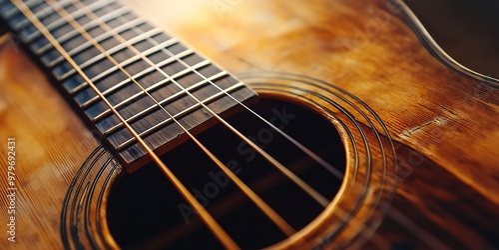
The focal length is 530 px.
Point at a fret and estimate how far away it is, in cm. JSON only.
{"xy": [172, 129], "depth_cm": 19.1}
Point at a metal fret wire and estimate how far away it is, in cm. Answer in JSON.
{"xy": [167, 101], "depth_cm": 20.1}
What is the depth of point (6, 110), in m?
0.219
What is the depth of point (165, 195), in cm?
20.7
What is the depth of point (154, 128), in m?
0.191
